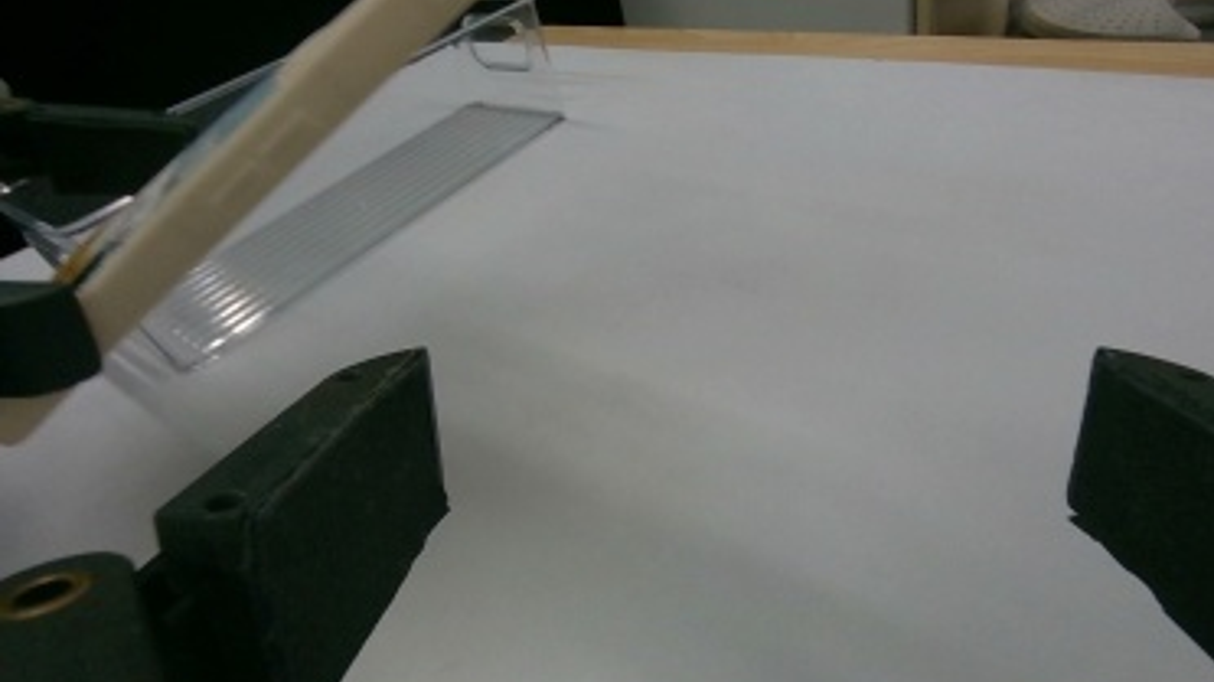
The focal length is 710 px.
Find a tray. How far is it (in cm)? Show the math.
Location: (344, 220)
Edges: (140, 364), (540, 44)
Size in the image = √((540 − 140)² + (364 − 44)²) = 512 px
Actual size ≈ 26.3 cm
Depth = focal length × actual size ÷ size in the image = 710 × 26.3 ÷ 512 = 36.5 cm
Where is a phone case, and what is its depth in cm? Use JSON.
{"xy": [275, 122], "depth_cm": 13.4}
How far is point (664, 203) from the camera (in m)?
0.336
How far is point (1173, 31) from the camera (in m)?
1.583
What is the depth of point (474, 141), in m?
0.423
